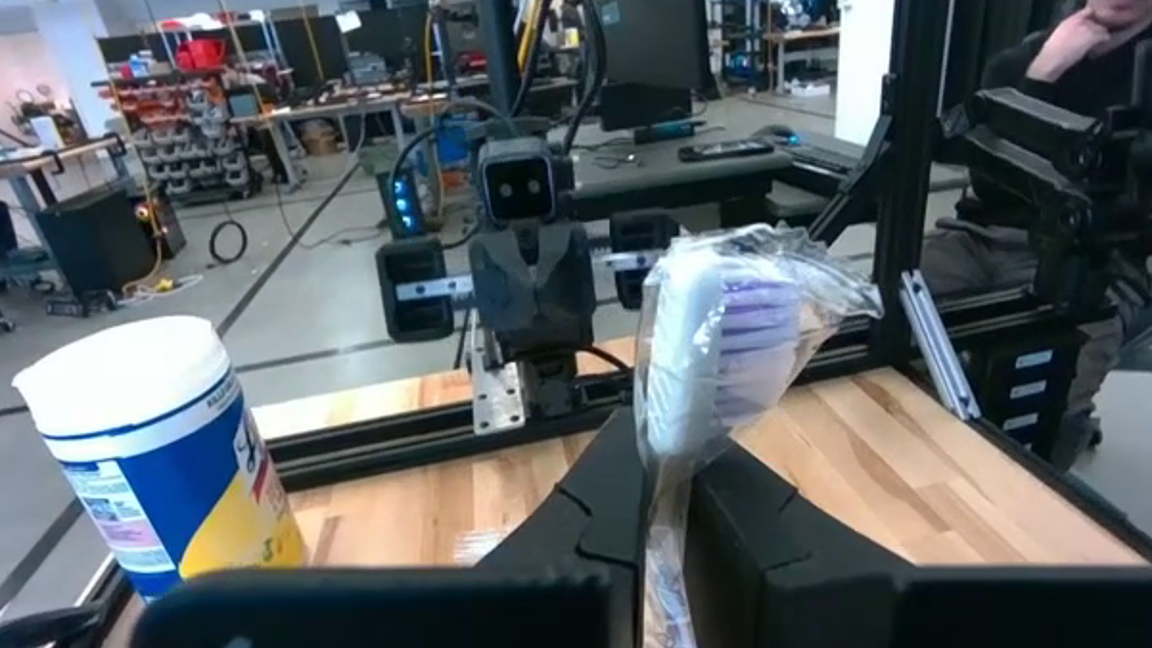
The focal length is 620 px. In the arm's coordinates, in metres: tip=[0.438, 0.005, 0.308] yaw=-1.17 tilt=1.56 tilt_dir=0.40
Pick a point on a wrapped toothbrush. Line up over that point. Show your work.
Wrapped toothbrush: at (719, 344)
Spot straight below the gripper: below the picture
Offset right in the picture ≈ 0.009 m
Offset up in the picture ≈ -0.022 m, ignoring height (the point only appears above the landing spot because of the viewpoint)
Picture right, in the arm's axes = (cos(yaw), sin(yaw)) = (cos(-1.17), sin(-1.17)) = (0.390, -0.921)
Picture up, in the arm's axes = (-sin(yaw), cos(yaw)) = (0.921, 0.390)
Move = offset right × picture right + offset up × picture up = 0.009 × (0.390, -0.921) + (-0.022) × (0.921, 0.390) = (-0.017, -0.017) m
New position = tip + move = (0.438, 0.005) + (-0.017, -0.017) = (0.421, -0.012) m
Distance to move = √((-0.017)² + (-0.017)²) = 0.024 m
Lined up to begin with (within 0.02 m)? 0.024 ≥ 0.02, so no
